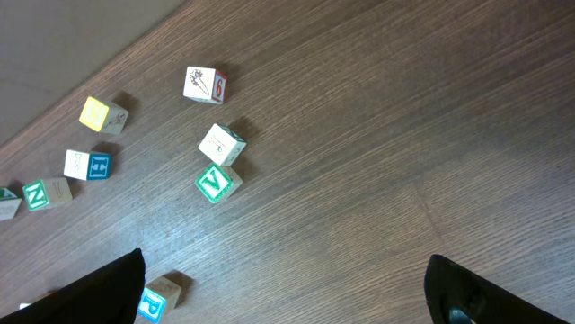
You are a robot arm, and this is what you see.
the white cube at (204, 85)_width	38 mm
